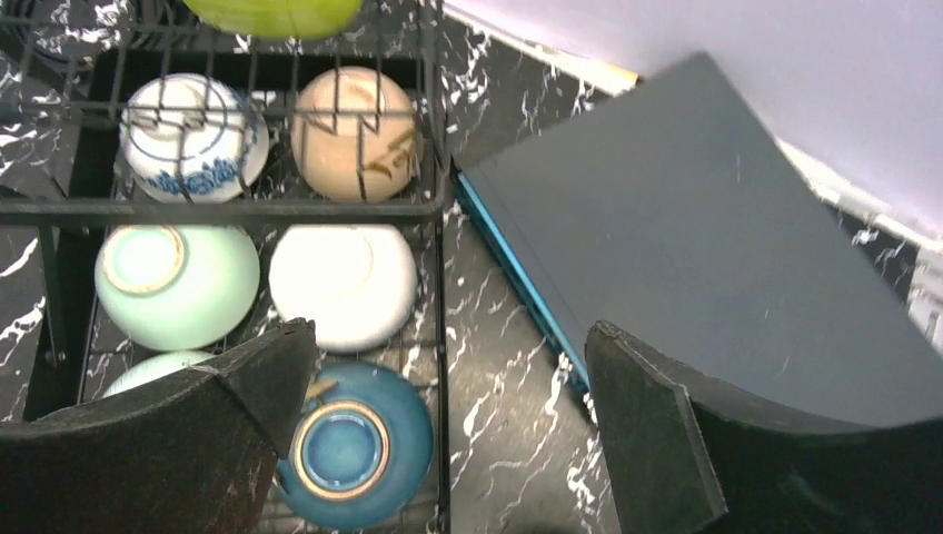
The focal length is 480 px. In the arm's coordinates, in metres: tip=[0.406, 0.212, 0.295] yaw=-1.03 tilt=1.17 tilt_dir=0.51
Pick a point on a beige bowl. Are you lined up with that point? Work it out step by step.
Beige bowl: pixel (323, 141)
Going straight down, the gripper lands at: (437, 385)
Offset right in the image ≈ -0.093 m
Offset up in the image ≈ 0.184 m
Image right, in the arm's axes = (cos(yaw), sin(yaw)) = (cos(-1.03), sin(-1.03)) = (0.515, -0.857)
Image up, in the arm's axes = (-sin(yaw), cos(yaw)) = (0.857, 0.515)
Move = offset right × image right + offset up × image up = -0.093 × (0.515, -0.857) + 0.184 × (0.857, 0.515) = (0.110, 0.174) m
New position = tip + move = (0.406, 0.212) + (0.110, 0.174) = (0.516, 0.386) m
Length of the move = √(0.110² + 0.174²) = 0.206 m
Lined up (within 0.02 m)? 0.206 ≥ 0.02, so no
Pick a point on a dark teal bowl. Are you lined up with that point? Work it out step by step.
Dark teal bowl: pixel (351, 473)
Going straight down, the gripper lands at: (437, 385)
Offset right in the image ≈ -0.055 m
Offset up in the image ≈ -0.059 m
Image right, in the arm's axes = (cos(yaw), sin(yaw)) = (cos(-1.03), sin(-1.03)) = (0.515, -0.857)
Image up, in the arm's axes = (-sin(yaw), cos(yaw)) = (0.857, 0.515)
Move = offset right × image right + offset up × image up = -0.055 × (0.515, -0.857) + (-0.059) × (0.857, 0.515) = (-0.079, 0.017) m
New position = tip + move = (0.406, 0.212) + (-0.079, 0.017) = (0.327, 0.229) m
Length of the move = √((-0.079)² + 0.017²) = 0.081 m
Lined up (within 0.02 m)? 0.081 ≥ 0.02, so no
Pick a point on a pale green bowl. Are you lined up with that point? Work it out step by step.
Pale green bowl: pixel (175, 272)
Going straight down, the gripper lands at: (437, 385)
Offset right in the image ≈ -0.186 m
Offset up in the image ≈ 0.075 m
Image right, in the arm's axes = (cos(yaw), sin(yaw)) = (cos(-1.03), sin(-1.03)) = (0.515, -0.857)
Image up, in the arm's axes = (-sin(yaw), cos(yaw)) = (0.857, 0.515)
Move = offset right × image right + offset up × image up = -0.186 × (0.515, -0.857) + 0.075 × (0.857, 0.515) = (-0.032, 0.198) m
New position = tip + move = (0.406, 0.212) + (-0.032, 0.198) = (0.374, 0.410) m
Length of the move = √((-0.032)² + 0.198²) = 0.201 m
Lined up (within 0.02 m)? 0.201 ≥ 0.02, so no
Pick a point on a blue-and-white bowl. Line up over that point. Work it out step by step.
Blue-and-white bowl: pixel (207, 134)
Going straight down, the gripper lands at: (437, 385)
Offset right in the image ≈ -0.184 m
Offset up in the image ≈ 0.191 m
Image right, in the arm's axes = (cos(yaw), sin(yaw)) = (cos(-1.03), sin(-1.03)) = (0.515, -0.857)
Image up, in the arm's axes = (-sin(yaw), cos(yaw)) = (0.857, 0.515)
Move = offset right × image right + offset up × image up = -0.184 × (0.515, -0.857) + 0.191 × (0.857, 0.515) = (0.069, 0.256) m
New position = tip + move = (0.406, 0.212) + (0.069, 0.256) = (0.475, 0.468) m
Length of the move = √(0.069² + 0.256²) = 0.265 m
Lined up before the move (within 0.02 m)? 0.265 ≥ 0.02, so no
